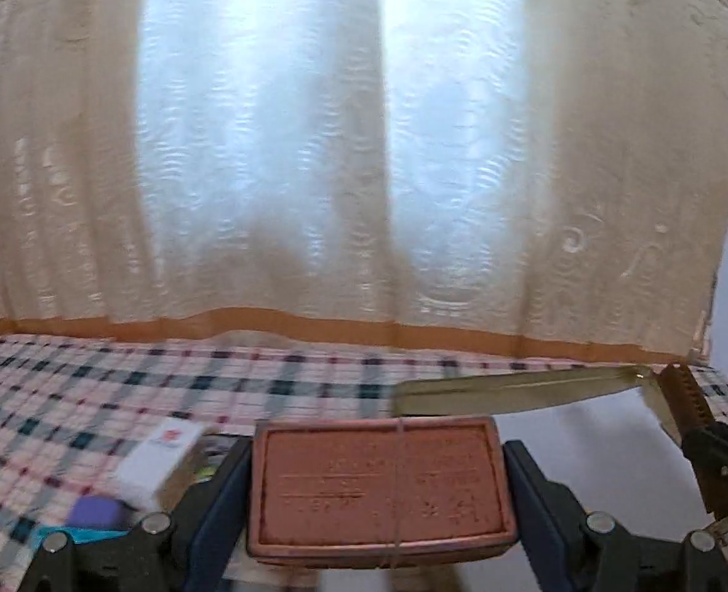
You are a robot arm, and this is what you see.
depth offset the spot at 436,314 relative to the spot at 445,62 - 4 inches
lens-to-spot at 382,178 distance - 13 inches
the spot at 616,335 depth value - 17 inches
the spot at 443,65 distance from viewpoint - 11 inches
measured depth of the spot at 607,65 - 11 inches
